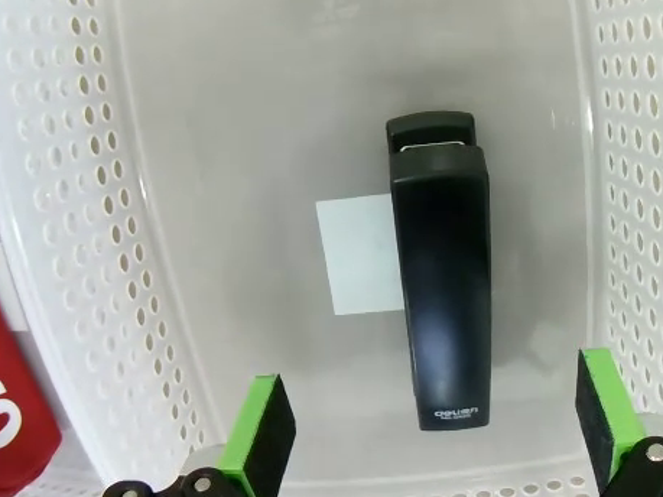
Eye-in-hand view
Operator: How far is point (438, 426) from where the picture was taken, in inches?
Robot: 7.5
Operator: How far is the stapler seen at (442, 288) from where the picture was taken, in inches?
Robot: 6.3
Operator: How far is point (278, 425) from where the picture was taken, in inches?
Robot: 5.3
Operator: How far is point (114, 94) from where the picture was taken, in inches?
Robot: 7.9
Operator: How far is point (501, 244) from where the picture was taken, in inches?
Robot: 8.0
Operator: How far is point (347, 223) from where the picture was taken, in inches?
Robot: 8.2
